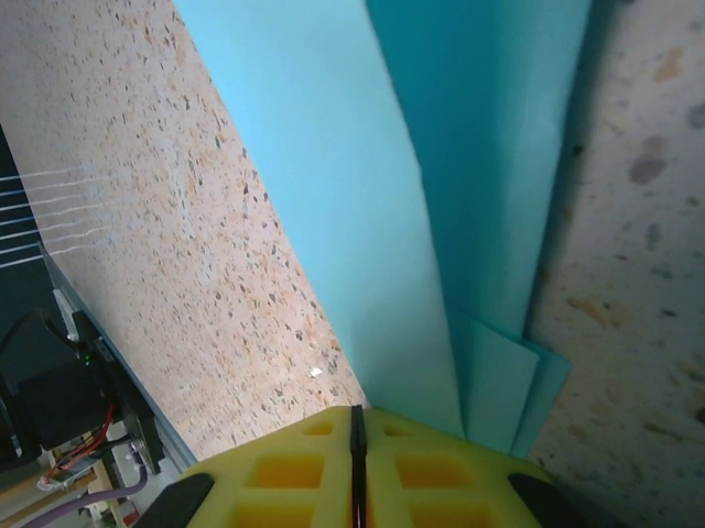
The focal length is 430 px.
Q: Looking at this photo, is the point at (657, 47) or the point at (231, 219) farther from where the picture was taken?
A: The point at (231, 219)
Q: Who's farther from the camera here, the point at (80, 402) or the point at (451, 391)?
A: The point at (80, 402)
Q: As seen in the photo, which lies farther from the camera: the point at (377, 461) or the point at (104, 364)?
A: The point at (104, 364)
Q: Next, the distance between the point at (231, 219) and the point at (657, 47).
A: 9.8 cm
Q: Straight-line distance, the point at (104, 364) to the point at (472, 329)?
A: 38.8 cm
